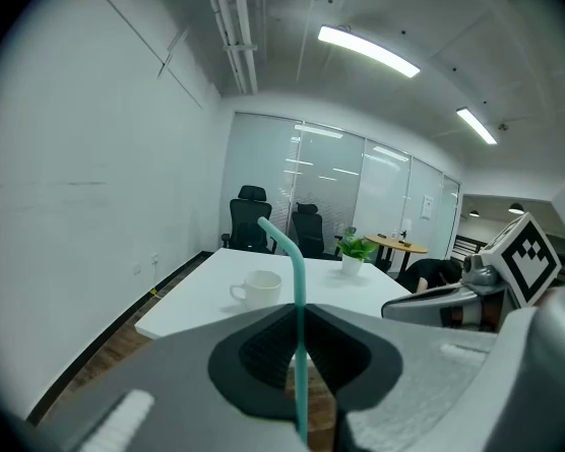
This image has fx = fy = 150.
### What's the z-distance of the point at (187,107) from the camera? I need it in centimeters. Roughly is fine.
The camera is 135 cm from the point at (187,107).

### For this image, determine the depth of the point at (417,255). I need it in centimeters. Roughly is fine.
243 cm, roughly.

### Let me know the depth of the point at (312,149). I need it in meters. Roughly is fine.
It's 2.18 m away.

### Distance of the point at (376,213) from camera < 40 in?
no

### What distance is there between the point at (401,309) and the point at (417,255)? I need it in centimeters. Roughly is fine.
352 cm

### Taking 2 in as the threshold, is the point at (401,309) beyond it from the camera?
yes

